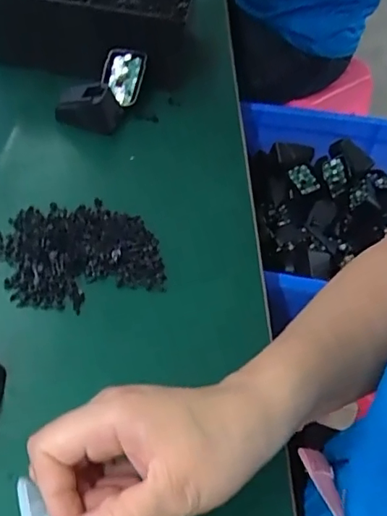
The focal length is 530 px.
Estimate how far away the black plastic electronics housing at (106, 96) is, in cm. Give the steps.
Opposite edges: (132, 50), (78, 128)
True size ~ 10.8 cm
Size in pixels = sqrt((132 - 78)**2 + (128 - 50)**2) = 95 px
Distance = focal length * true size / size in pixels = 530 * 10.8 / 95 = 60.3 cm
